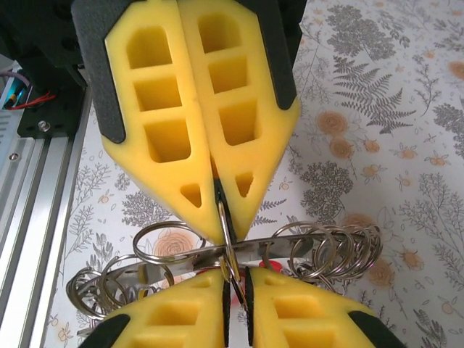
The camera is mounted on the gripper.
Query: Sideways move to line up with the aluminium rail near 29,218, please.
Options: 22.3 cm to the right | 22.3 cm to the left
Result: 22.3 cm to the left
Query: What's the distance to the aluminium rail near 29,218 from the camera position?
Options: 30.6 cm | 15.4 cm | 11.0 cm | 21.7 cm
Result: 30.6 cm
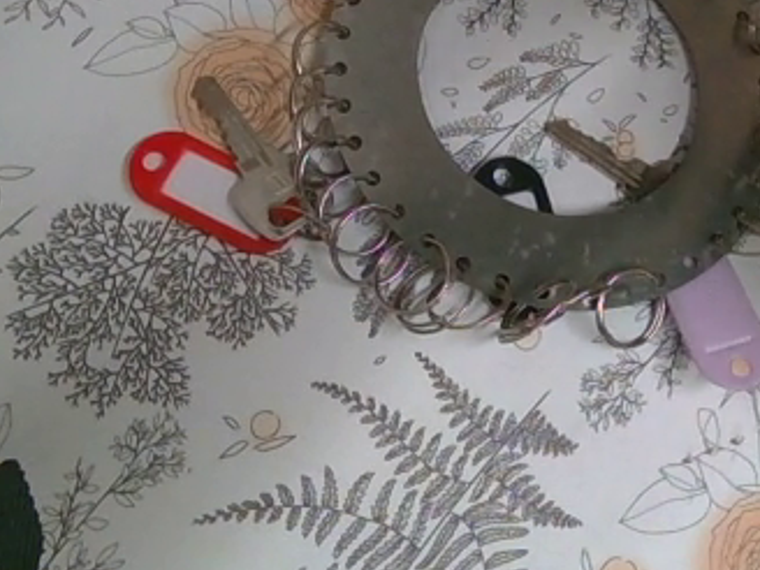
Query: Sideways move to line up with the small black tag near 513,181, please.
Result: 1.4 cm to the right
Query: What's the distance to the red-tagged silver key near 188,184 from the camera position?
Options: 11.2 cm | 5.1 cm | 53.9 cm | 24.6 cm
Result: 24.6 cm
